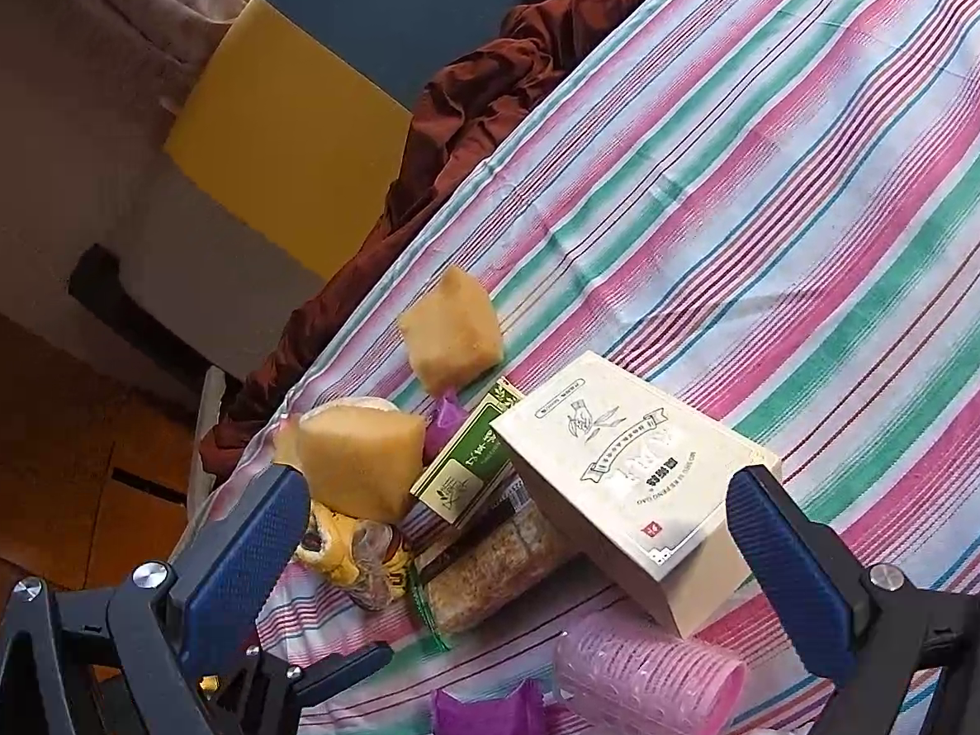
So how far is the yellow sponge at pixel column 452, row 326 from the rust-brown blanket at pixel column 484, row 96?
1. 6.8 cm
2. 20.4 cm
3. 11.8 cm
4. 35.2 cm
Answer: 4
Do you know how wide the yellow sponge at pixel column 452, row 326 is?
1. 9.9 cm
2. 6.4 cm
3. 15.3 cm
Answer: 2
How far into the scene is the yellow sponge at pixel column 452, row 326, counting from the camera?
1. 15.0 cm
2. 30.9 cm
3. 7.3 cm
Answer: 2
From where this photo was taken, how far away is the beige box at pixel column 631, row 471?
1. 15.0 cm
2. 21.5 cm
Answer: 1
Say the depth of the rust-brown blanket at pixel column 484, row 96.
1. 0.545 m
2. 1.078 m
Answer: 1
